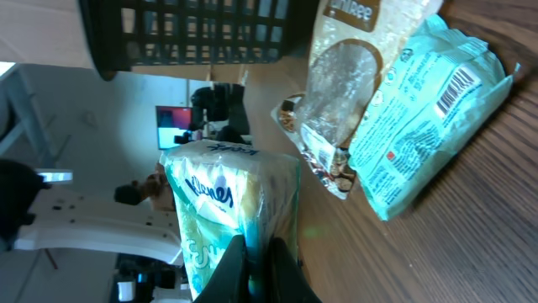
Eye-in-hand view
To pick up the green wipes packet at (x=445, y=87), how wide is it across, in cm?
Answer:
7.2
